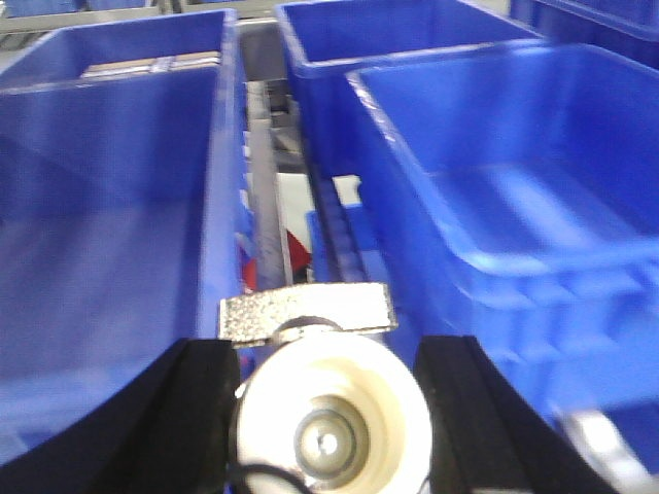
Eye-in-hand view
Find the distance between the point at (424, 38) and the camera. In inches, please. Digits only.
44.4

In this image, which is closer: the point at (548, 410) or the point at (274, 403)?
point at (274, 403)

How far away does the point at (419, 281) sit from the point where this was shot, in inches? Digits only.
16.4

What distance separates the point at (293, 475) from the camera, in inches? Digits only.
3.8

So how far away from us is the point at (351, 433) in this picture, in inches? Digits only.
4.1

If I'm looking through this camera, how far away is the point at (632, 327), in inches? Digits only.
13.2

